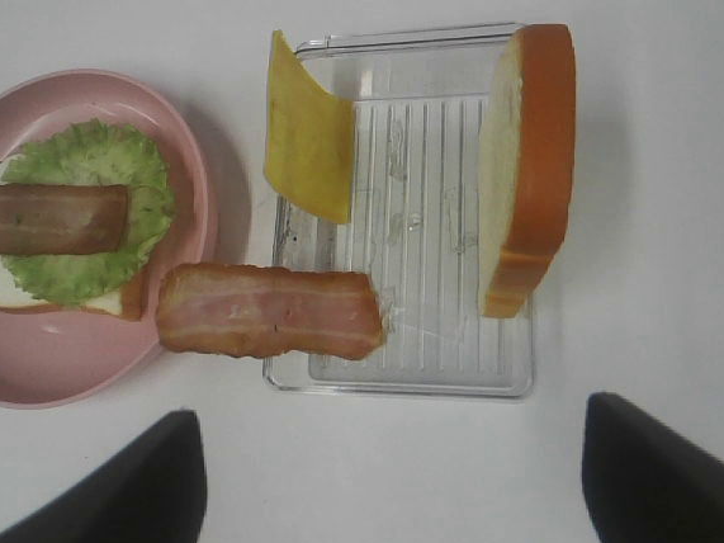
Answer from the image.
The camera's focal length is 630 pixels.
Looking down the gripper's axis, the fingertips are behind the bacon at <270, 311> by 7.2 inches.
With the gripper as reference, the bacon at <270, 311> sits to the left.
